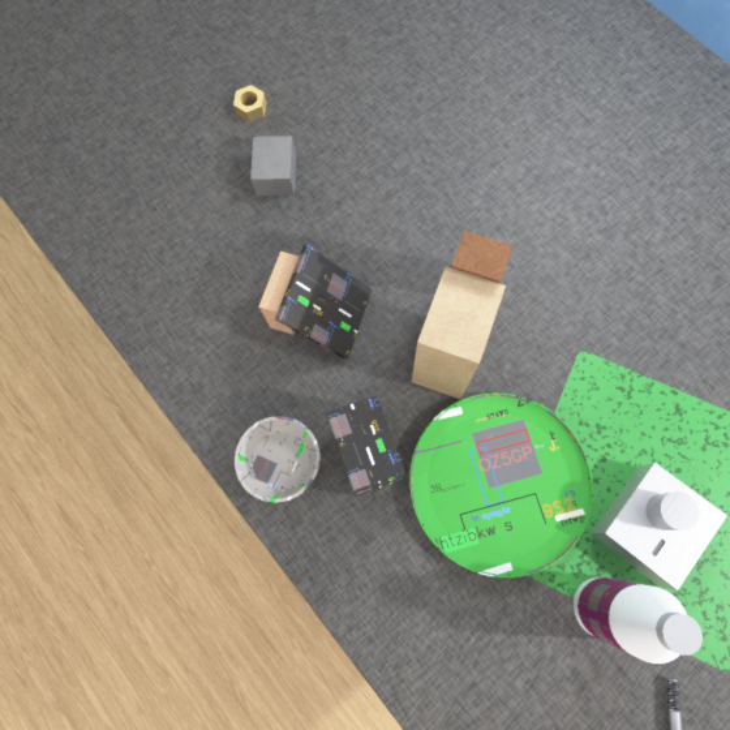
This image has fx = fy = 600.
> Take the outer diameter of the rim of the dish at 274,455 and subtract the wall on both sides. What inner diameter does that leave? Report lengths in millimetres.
89 mm.
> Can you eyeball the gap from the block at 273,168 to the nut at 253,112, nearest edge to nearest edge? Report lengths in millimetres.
55 mm.
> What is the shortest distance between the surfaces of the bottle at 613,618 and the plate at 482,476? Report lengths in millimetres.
36 mm.
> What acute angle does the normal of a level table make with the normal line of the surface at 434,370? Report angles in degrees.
90°.
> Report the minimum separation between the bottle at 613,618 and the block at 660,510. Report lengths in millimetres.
25 mm.
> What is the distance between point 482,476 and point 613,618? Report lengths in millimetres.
198 mm.
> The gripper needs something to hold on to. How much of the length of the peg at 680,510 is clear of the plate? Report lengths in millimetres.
36 mm.
